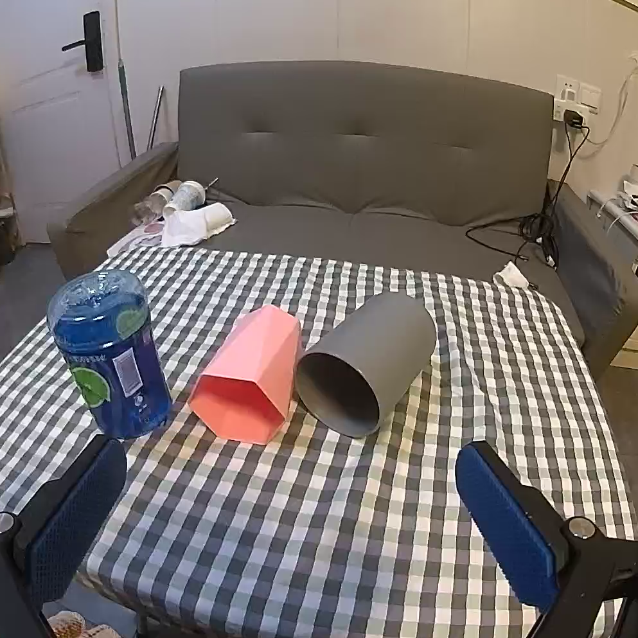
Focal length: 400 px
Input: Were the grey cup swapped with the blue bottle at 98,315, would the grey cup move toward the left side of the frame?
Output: yes
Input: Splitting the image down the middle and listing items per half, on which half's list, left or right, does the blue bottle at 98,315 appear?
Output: left
